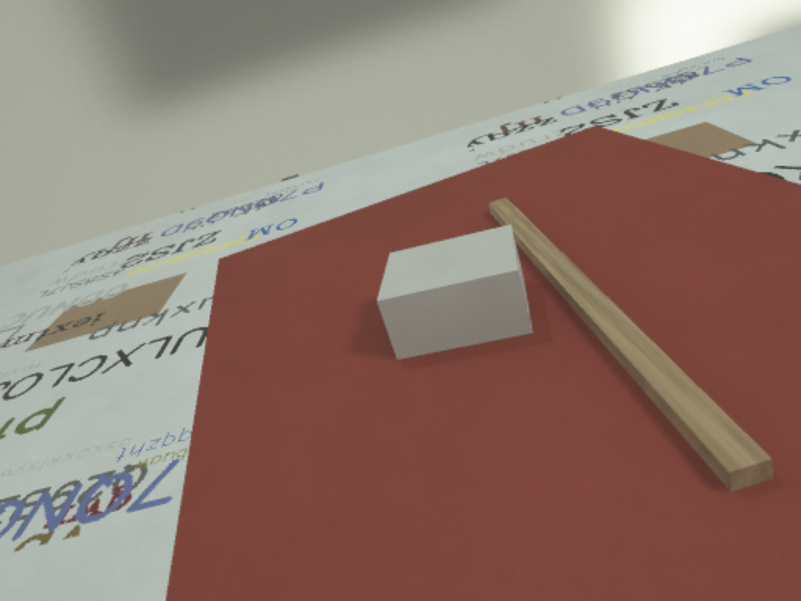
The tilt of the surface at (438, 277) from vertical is 90°.
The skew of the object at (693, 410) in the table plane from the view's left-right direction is 83°.
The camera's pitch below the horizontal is 25°.
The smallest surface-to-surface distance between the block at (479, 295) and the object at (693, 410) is 0.008 meters.
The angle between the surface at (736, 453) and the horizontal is 0°.
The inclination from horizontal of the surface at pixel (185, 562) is 0°.
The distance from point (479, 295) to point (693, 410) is 0.084 meters.
